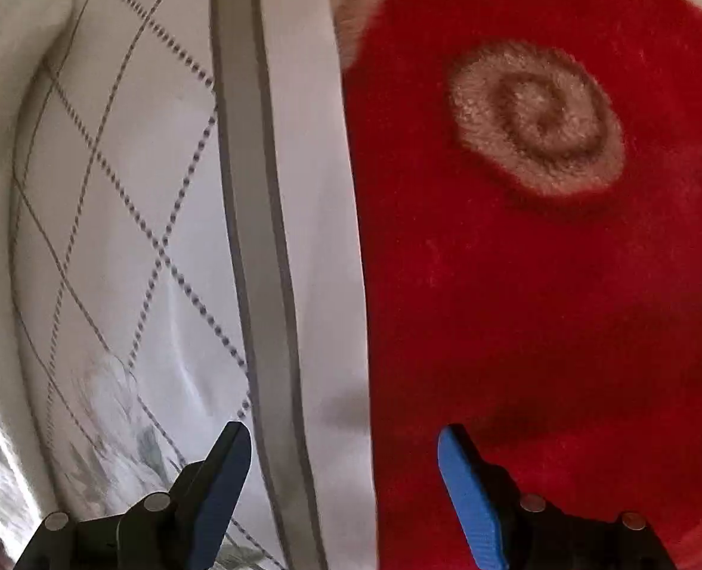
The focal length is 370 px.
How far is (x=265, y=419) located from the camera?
129 mm

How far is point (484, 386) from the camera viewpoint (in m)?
0.11

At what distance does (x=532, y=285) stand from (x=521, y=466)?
0.06 m

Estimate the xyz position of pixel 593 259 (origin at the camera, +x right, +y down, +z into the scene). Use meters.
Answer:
(0.071, -0.010, 0.090)

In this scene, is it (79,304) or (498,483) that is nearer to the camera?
(498,483)

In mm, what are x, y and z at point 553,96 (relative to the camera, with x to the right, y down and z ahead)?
(57, -56, 82)

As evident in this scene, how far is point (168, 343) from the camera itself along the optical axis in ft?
0.43

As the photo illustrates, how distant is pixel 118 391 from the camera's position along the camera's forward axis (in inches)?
5.54

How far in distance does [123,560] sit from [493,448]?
113mm

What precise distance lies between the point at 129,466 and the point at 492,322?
7.45 inches

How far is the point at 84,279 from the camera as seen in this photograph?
5.15 inches

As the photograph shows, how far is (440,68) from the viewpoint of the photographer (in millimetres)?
90

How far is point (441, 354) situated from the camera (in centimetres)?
10.8

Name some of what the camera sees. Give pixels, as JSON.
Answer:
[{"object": "white sheet", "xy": [120, 229]}, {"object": "red fleece blanket", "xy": [556, 288]}]

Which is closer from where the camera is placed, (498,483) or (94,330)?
(498,483)

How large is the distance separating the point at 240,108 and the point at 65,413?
189mm

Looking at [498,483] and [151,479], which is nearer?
[498,483]

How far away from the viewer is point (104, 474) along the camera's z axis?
0.16 metres
